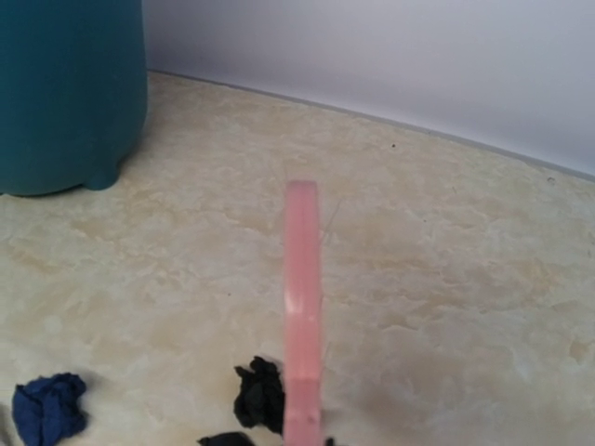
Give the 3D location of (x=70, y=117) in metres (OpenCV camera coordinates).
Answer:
(-0.178, -0.085, 0.353)

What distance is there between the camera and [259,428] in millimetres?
270

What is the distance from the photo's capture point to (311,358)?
118mm

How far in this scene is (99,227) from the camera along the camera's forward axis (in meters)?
0.390

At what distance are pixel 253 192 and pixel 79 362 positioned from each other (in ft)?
0.690

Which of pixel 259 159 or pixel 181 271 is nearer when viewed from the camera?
pixel 181 271

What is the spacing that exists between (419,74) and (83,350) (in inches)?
17.07

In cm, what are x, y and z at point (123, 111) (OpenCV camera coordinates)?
(-14.9, -9.8, 39.6)

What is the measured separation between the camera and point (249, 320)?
329 mm

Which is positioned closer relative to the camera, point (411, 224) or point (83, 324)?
point (83, 324)

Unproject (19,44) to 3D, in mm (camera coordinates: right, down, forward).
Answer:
(-191, -125, 292)

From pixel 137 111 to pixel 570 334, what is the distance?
1.354 feet

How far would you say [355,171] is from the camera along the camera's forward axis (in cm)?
45.8

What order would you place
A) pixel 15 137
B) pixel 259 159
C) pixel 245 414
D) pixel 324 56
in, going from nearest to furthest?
pixel 245 414 → pixel 15 137 → pixel 259 159 → pixel 324 56

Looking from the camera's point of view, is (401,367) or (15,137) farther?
(15,137)

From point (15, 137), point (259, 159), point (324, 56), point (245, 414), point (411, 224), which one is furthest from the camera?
point (324, 56)

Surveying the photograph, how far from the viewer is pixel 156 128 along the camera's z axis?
0.504m

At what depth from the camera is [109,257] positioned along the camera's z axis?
0.365 m

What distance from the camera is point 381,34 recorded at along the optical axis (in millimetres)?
495

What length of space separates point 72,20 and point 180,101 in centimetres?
24.3

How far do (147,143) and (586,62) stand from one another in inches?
18.26

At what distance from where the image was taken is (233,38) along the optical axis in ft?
1.856

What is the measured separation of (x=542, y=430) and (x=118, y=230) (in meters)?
0.353
